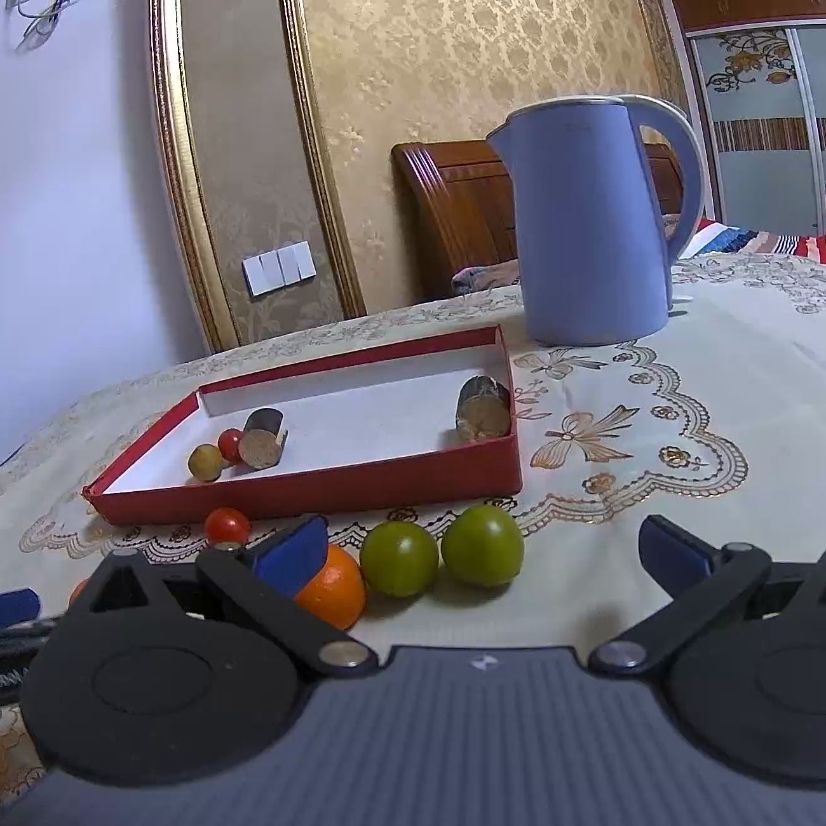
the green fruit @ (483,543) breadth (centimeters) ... 3
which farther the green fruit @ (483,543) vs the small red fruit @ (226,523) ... small red fruit
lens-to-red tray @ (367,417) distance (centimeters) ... 37
